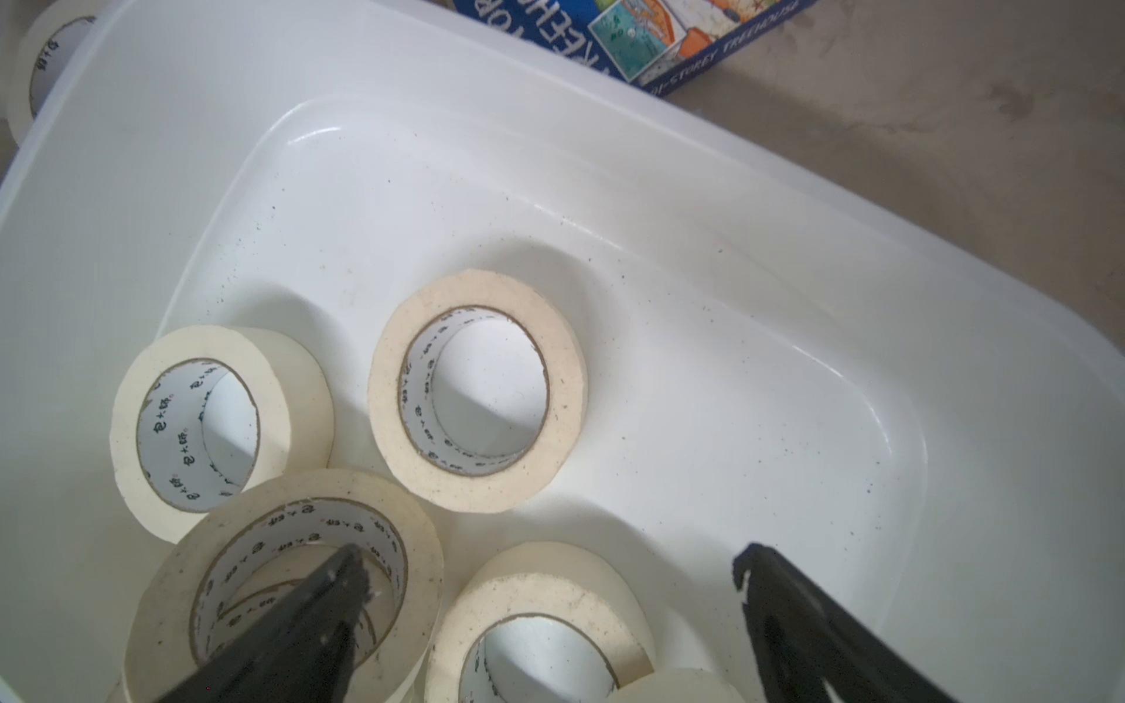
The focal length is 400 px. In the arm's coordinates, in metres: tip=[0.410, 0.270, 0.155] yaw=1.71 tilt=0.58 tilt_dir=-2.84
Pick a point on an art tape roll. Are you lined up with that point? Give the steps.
Art tape roll: at (177, 477)
Going straight down, the gripper lands at: (583, 471)
Offset right in the image ≈ -0.247 m
Offset up in the image ≈ -0.007 m
Image right, in the arm's axes = (cos(yaw), sin(yaw)) = (cos(1.71), sin(1.71)) = (-0.139, 0.990)
Image up, in the arm's axes = (-sin(yaw), cos(yaw)) = (-0.990, -0.139)
Move = offset right × image right + offset up × image up = -0.247 × (-0.139, 0.990) + (-0.007) × (-0.990, -0.139) = (0.041, -0.244) m
Target = tip + move = (0.410, 0.270) + (0.041, -0.244) = (0.451, 0.026) m
Distance to move = √(0.041² + (-0.244)²) = 0.247 m
Lined up (within 0.02 m)? 0.247 ≥ 0.02, so no
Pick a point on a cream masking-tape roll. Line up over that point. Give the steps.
Cream masking-tape roll: at (334, 506)
Going straight down, the gripper lands at: (583, 471)
Offset right in the image ≈ -0.131 m
Offset up in the image ≈ -0.015 m
Image right, in the arm's axes = (cos(yaw), sin(yaw)) = (cos(1.71), sin(1.71)) = (-0.139, 0.990)
Image up, in the arm's axes = (-sin(yaw), cos(yaw)) = (-0.990, -0.139)
Move = offset right × image right + offset up × image up = -0.131 × (-0.139, 0.990) + (-0.015) × (-0.990, -0.139) = (0.033, -0.128) m
Target = tip + move = (0.410, 0.270) + (0.033, -0.128) = (0.443, 0.142) m
Distance to move = √(0.033² + (-0.128)²) = 0.132 m
Lined up before moving (within 0.02 m)? 0.132 ≥ 0.02, so no
